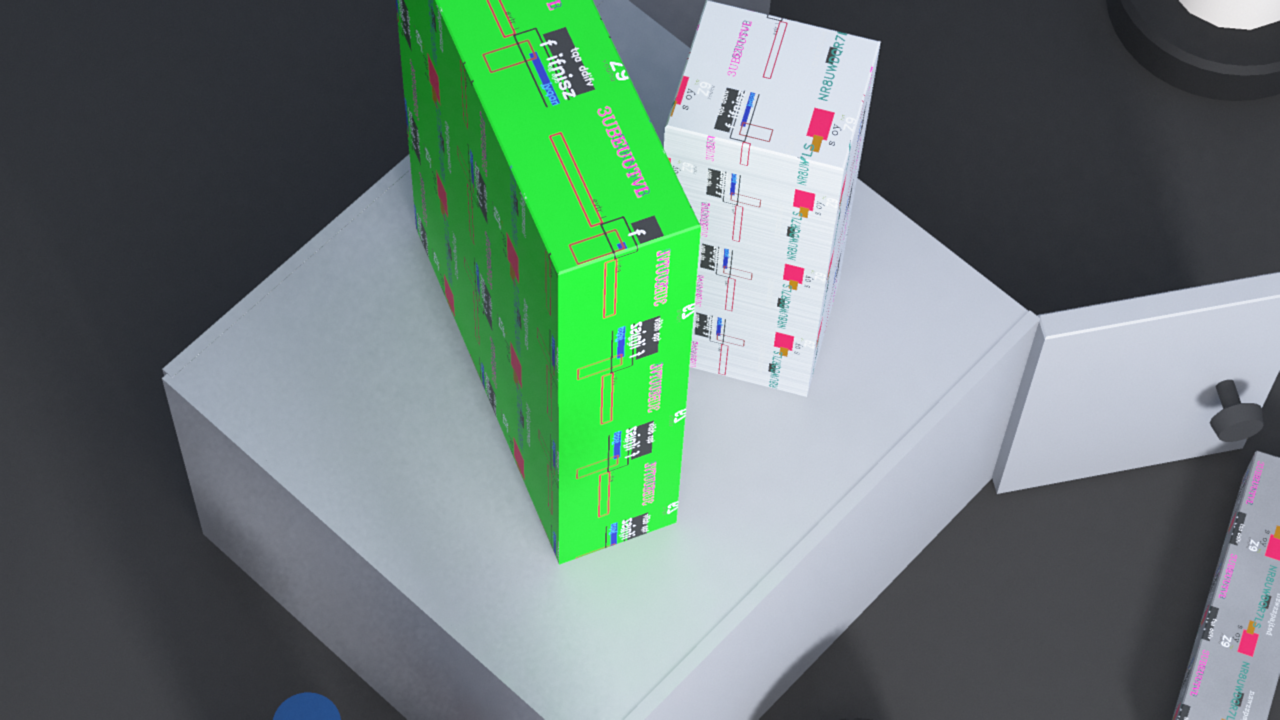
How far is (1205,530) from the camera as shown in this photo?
1.565 meters

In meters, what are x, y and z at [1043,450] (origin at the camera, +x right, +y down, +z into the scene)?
(0.214, 0.048, 1.531)

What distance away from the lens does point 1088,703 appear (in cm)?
151.6

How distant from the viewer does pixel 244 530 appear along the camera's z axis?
4.850ft

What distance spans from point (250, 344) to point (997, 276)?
460 mm

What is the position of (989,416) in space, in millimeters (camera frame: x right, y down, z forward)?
(178, 29, 1470)

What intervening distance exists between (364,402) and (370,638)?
0.432 ft

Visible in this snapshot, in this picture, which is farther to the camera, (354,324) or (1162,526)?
(1162,526)

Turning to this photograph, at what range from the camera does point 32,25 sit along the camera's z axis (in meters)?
1.701

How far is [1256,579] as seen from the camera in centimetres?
151.3

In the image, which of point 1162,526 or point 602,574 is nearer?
point 602,574

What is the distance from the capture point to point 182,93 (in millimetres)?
1681

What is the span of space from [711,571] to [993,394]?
0.626 feet

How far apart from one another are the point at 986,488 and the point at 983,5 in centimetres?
32.0

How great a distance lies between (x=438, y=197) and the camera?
132.9 centimetres

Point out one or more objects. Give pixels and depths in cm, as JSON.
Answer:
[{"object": "box", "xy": [557, 253], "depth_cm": 111.0}]

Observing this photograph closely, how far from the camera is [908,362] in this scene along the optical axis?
1.404 meters
